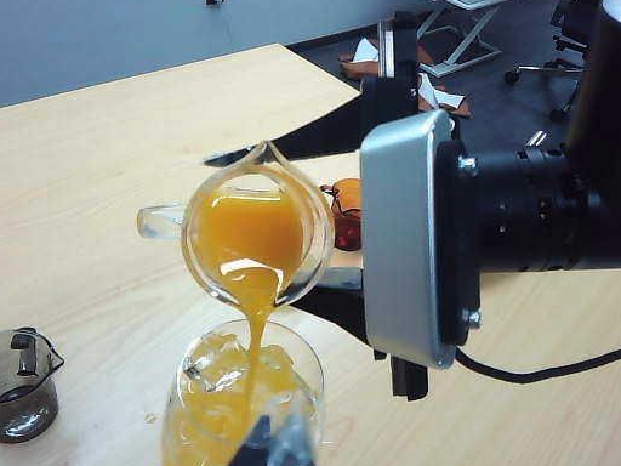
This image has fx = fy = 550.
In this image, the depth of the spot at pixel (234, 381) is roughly 25 cm.
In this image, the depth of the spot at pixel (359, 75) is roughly 276 cm.
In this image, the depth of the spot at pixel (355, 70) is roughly 275 cm.
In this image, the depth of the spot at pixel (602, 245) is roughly 23 cm.
